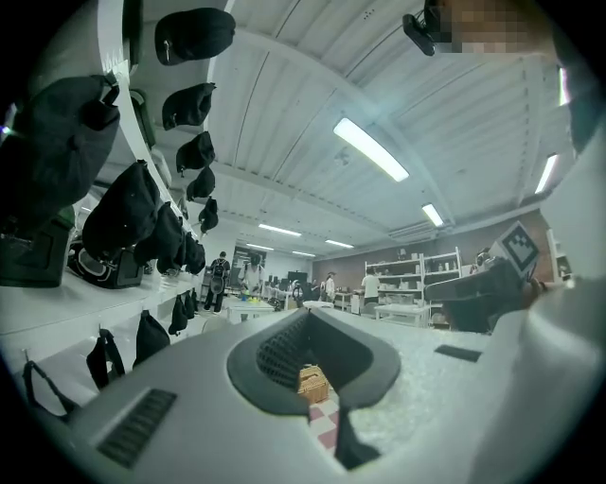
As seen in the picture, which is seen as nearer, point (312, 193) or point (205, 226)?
point (205, 226)

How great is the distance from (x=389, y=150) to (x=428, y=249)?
3.506 meters

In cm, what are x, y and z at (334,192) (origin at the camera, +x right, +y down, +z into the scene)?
(58.1, -93.0, 270.3)

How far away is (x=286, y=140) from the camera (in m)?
1.661

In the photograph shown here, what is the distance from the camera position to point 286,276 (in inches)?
213.28

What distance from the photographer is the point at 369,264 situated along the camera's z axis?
485.7 cm

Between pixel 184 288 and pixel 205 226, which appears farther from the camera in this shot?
pixel 205 226

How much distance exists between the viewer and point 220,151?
1.807m

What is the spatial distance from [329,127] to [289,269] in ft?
16.196

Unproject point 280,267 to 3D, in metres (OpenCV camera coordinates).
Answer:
(-0.942, 1.108, 5.364)

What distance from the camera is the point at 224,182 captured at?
2.556 m

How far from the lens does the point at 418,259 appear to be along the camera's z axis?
338.0 centimetres

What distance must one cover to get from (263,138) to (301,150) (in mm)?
546

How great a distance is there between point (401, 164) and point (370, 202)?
4.027 ft

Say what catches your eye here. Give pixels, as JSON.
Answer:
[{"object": "woven tan wicker basket", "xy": [312, 381]}]

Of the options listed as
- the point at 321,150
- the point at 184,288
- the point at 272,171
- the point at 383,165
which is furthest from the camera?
the point at 272,171

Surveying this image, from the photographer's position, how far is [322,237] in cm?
497.4

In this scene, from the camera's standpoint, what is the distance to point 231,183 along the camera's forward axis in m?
2.586
